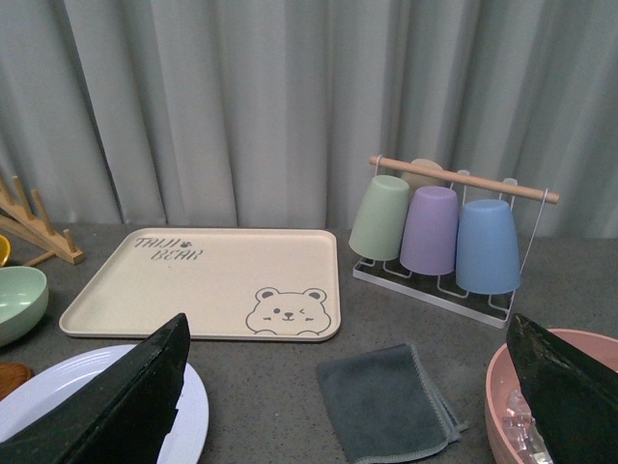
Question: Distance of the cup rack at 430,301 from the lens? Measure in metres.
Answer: Approx. 0.56 metres

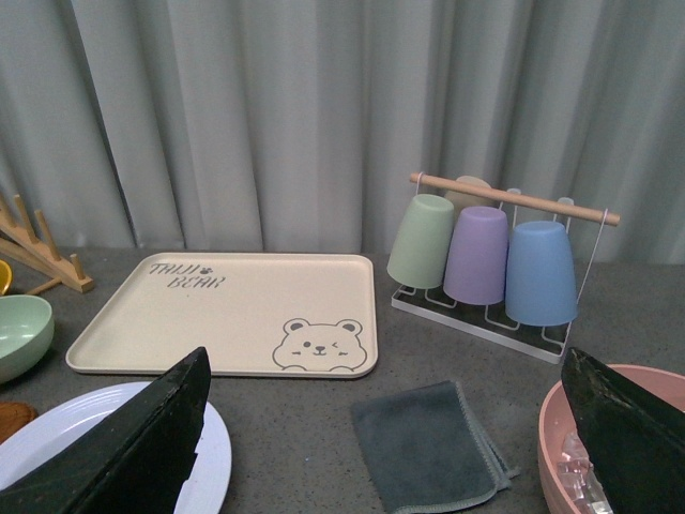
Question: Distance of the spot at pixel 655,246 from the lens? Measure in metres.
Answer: Approx. 0.73 metres

